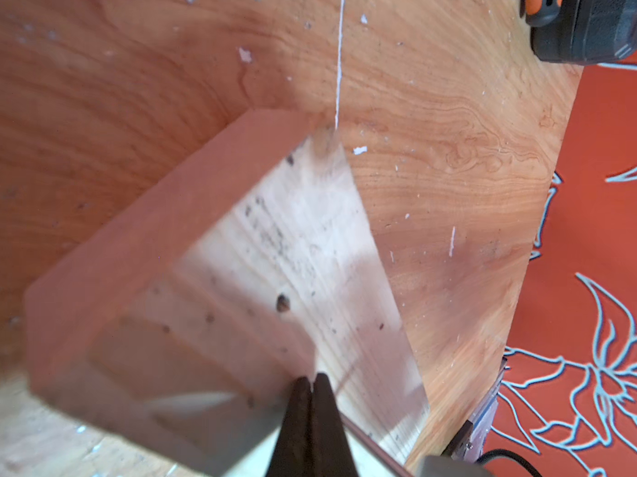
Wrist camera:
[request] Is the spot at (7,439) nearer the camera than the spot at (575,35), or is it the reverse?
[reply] The spot at (7,439)
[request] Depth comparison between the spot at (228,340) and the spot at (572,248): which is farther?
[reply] The spot at (572,248)
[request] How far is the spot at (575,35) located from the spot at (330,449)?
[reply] 0.350 m
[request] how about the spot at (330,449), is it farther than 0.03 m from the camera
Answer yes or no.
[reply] Yes
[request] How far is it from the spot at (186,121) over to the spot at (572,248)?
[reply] 0.720 m
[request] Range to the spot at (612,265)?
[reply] 0.560 m
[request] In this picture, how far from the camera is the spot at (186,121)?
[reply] 0.087 m
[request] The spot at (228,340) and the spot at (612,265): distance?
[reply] 0.726 m
